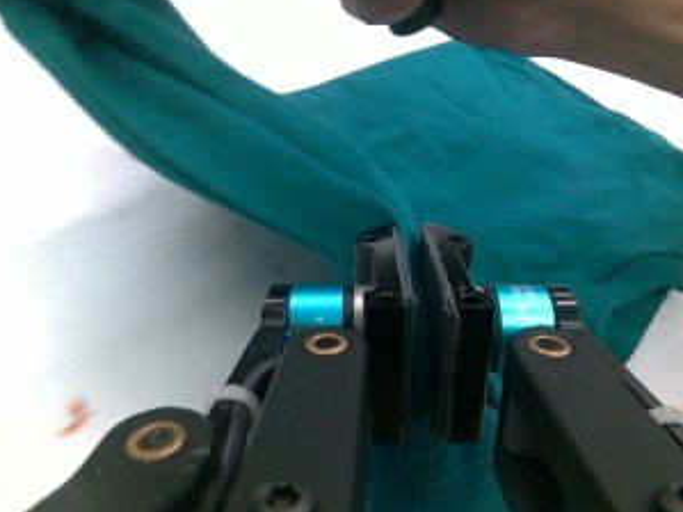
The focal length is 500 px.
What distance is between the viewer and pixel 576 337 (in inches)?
2.93

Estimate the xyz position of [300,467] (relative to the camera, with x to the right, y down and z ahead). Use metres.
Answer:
(-0.004, 0.022, 0.052)

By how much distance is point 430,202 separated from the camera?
0.840 feet

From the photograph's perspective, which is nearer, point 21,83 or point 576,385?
point 576,385

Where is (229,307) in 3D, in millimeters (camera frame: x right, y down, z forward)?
(-45, 21, 202)

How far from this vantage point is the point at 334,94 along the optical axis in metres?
0.311

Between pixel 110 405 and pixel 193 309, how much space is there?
0.045 meters

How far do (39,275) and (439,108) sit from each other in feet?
0.782

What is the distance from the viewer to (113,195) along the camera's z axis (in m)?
0.232

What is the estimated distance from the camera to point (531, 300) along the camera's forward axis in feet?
0.293

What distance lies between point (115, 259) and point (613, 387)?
0.642 ft

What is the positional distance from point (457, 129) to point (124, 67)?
0.216m

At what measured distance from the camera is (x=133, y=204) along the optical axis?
0.755 ft

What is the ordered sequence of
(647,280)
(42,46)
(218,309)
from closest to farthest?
(42,46) → (218,309) → (647,280)

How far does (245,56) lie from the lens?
13.03 inches

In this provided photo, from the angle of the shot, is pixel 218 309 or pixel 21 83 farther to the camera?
pixel 21 83

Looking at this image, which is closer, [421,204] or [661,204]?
[421,204]

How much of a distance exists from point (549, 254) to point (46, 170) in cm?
24.2

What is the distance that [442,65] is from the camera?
0.356m

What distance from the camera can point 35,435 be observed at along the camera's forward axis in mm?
160

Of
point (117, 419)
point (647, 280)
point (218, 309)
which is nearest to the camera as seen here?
point (117, 419)

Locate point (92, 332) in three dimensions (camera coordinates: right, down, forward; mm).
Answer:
(-91, 28, 186)

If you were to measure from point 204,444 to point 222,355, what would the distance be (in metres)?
0.134
